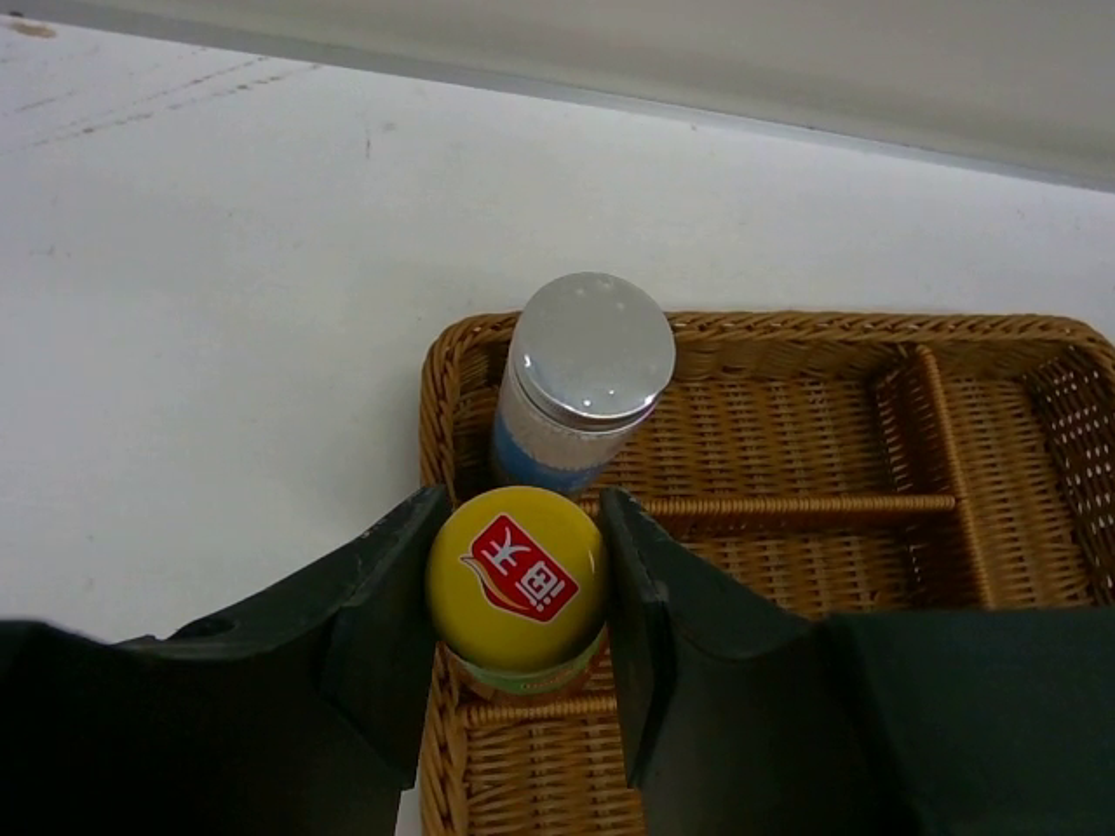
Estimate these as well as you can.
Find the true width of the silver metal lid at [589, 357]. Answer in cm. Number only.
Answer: 5.6
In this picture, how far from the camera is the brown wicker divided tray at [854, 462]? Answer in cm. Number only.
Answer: 40.1
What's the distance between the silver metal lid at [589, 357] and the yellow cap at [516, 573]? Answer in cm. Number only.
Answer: 13.2
